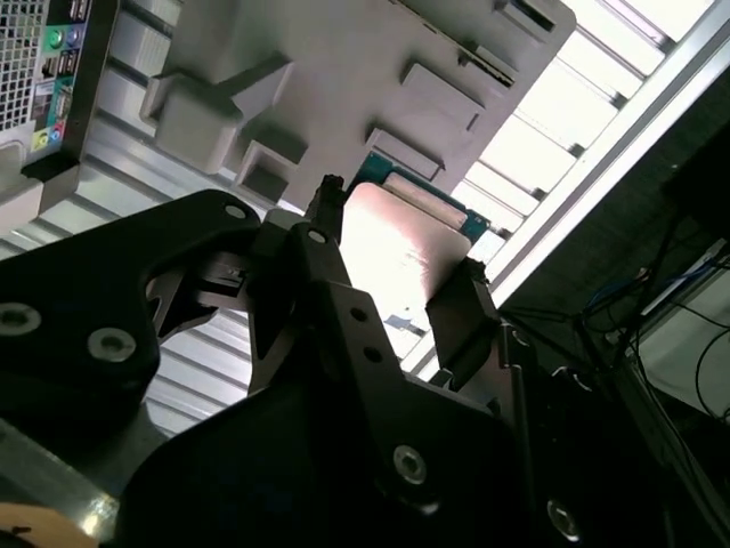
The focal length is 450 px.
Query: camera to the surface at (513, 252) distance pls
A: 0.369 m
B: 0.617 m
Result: A: 0.369 m
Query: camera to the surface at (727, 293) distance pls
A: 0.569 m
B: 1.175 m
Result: B: 1.175 m
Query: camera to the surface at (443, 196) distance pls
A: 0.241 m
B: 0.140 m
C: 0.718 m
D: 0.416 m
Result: B: 0.140 m
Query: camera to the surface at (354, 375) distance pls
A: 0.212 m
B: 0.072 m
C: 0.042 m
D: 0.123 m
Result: B: 0.072 m
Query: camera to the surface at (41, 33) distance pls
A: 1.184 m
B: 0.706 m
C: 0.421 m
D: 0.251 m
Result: D: 0.251 m
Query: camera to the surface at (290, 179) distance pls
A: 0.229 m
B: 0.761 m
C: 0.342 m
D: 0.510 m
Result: C: 0.342 m
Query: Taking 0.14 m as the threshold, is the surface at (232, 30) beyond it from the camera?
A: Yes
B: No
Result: A: Yes
